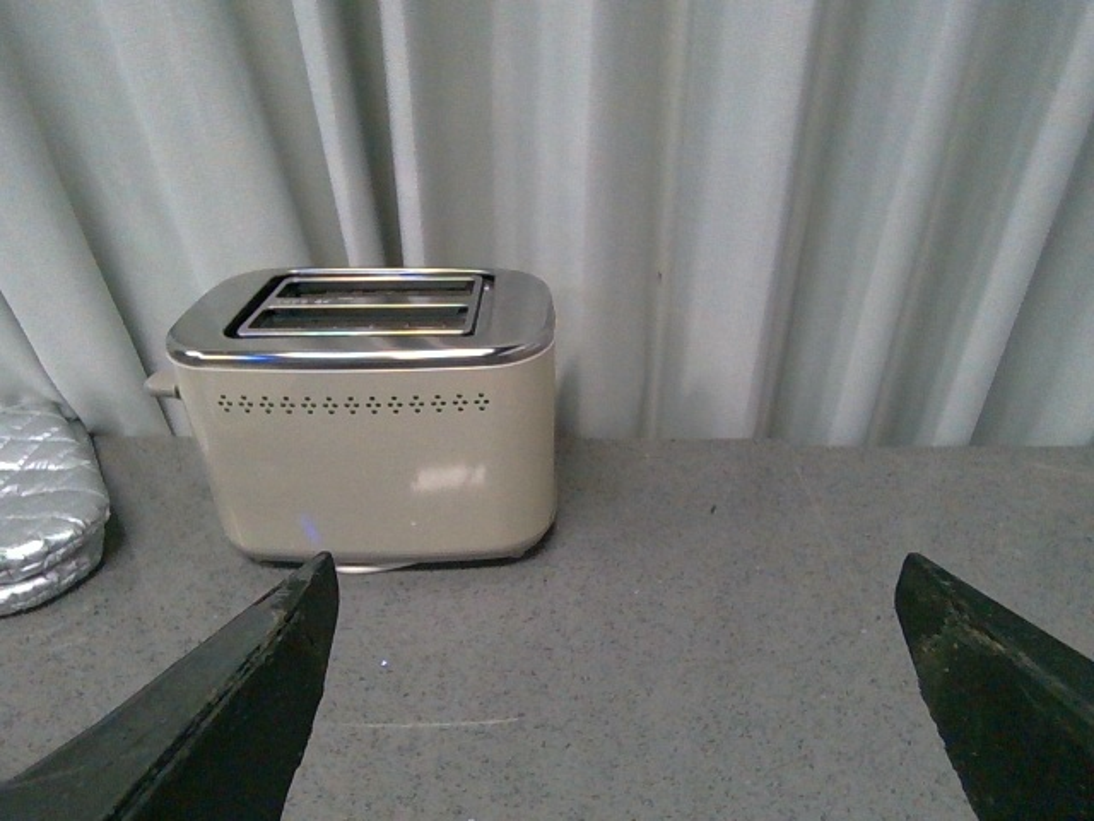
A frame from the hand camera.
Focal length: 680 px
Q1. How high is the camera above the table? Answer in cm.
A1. The camera is at 35.0 centimetres.

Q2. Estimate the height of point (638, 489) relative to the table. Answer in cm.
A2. Its height is 0.0 centimetres.

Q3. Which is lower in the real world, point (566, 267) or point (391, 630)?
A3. It's point (391, 630).

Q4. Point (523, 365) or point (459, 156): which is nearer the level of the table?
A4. It's point (523, 365).

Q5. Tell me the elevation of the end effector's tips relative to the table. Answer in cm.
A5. The tips are 28.0 centimetres up.

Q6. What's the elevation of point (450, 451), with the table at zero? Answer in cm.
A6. Its height is 11.3 centimetres.

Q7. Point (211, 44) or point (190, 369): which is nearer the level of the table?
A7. Point (190, 369) is lower.

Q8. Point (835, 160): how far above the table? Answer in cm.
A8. It's 25.5 centimetres up.

